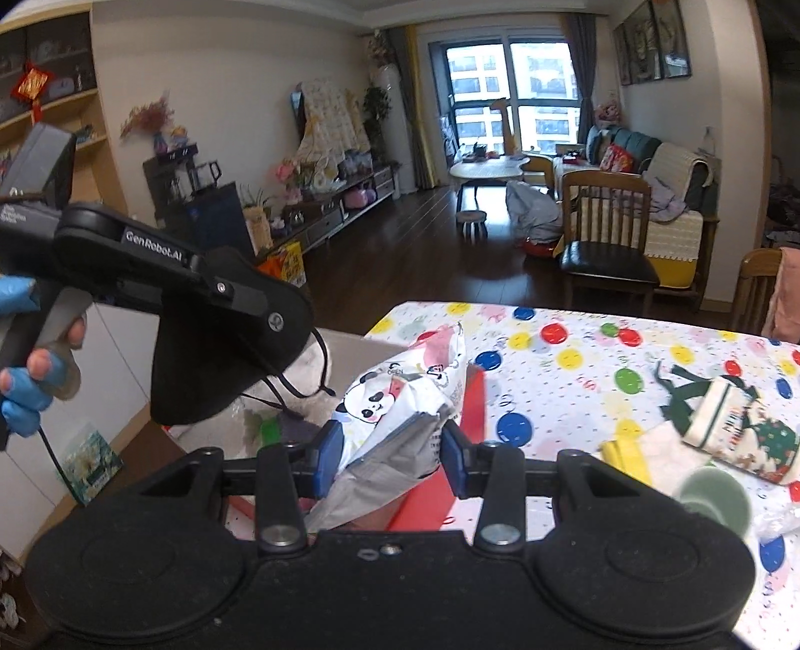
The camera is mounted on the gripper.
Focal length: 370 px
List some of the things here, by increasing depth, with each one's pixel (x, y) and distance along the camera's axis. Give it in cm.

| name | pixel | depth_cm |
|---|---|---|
| wooden chair | [606, 225] | 149.2 |
| black coffee machine | [190, 204] | 174.6 |
| small round stool | [478, 218] | 283.5 |
| white round table | [487, 172] | 292.7 |
| yellow and white cloth | [334, 127] | 320.2 |
| wooden chair | [536, 163] | 367.7 |

